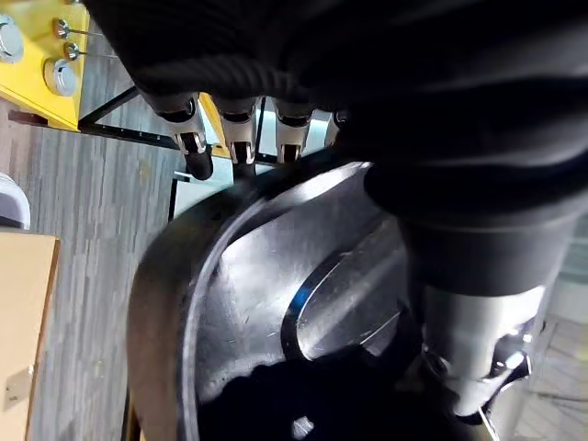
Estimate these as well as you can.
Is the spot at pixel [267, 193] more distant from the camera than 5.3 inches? Nope.
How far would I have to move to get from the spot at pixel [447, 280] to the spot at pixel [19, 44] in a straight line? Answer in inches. 35 inches.
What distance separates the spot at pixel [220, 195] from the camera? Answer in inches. 4 inches.
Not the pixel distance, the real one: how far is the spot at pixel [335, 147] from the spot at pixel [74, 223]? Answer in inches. 54 inches.
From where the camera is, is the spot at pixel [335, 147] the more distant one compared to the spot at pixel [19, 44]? Nope.
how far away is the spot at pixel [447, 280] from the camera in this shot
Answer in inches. 3 inches.
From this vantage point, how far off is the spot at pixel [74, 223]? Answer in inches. 44 inches.
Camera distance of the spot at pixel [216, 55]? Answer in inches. 3 inches.
